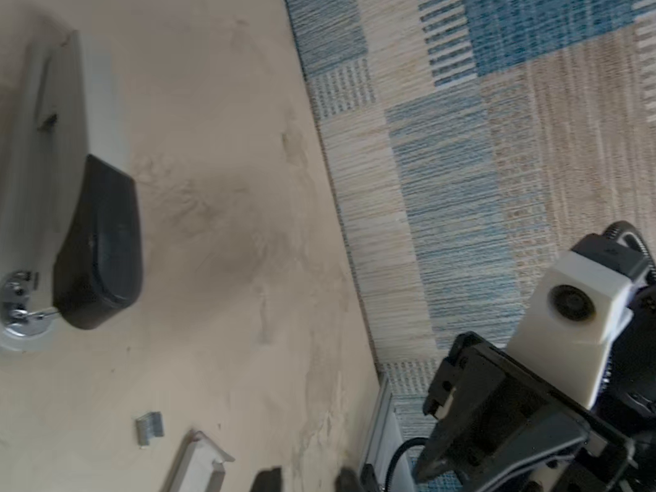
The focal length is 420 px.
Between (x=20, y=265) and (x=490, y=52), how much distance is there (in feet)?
2.080

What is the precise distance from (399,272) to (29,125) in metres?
0.608

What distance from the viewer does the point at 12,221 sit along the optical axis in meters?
0.189

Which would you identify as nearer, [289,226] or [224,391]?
[224,391]

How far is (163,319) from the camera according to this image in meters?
0.272

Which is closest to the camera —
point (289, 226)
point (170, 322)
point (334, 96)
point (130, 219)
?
point (130, 219)

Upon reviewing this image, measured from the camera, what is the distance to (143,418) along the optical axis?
0.789 feet

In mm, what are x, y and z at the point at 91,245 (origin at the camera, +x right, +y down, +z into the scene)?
(-93, 0, 157)

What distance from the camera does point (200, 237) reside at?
32.7cm

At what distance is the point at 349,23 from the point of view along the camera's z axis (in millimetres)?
670

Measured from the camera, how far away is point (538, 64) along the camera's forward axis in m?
0.605

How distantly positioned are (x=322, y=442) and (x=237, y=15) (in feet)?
1.511

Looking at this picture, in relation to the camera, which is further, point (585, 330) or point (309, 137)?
point (309, 137)

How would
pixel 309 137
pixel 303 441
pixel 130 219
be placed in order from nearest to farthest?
1. pixel 130 219
2. pixel 303 441
3. pixel 309 137

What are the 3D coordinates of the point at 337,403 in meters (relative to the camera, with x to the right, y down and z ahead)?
(0.009, 0.190, 0.530)

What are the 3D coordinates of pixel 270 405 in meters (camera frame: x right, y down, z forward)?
(-0.055, 0.139, 0.381)

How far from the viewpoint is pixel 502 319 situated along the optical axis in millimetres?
702

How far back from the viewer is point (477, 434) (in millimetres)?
253

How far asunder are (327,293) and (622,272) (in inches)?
15.63

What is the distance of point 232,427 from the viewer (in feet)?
1.052

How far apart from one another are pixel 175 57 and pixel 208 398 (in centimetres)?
25.8

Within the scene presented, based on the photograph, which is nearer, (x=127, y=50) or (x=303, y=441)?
(x=127, y=50)

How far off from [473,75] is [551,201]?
0.693 feet
